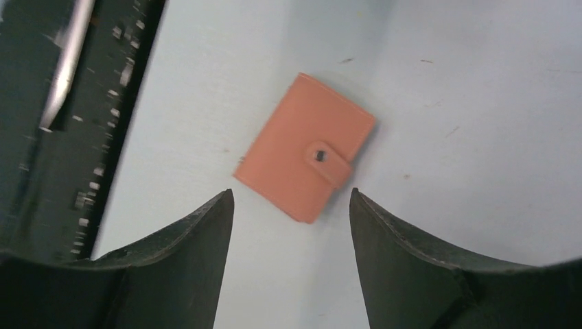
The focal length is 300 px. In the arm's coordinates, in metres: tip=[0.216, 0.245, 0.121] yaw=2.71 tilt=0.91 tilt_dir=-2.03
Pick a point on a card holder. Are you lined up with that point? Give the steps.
Card holder: pixel (294, 168)
Going straight down, the gripper lands at: (287, 187)
Error right in the image ≈ 0.005 m
Error up in the image ≈ 0.015 m
Image right, in the arm's axes = (cos(yaw), sin(yaw)) = (cos(2.71), sin(2.71)) = (-0.908, 0.418)
Image up, in the arm's axes = (-sin(yaw), cos(yaw)) = (-0.418, -0.908)
Move = error right × image right + error up × image up = 0.005 × (-0.908, 0.418) + 0.015 × (-0.418, -0.908) = (-0.011, -0.012) m
Goal = tip + move = (0.216, 0.245) + (-0.011, -0.012) = (0.205, 0.233) m
Distance to move = √((-0.011)² + (-0.012)²) = 0.016 m
Lined up (within 0.02 m)? 0.016 < 0.02, so yes
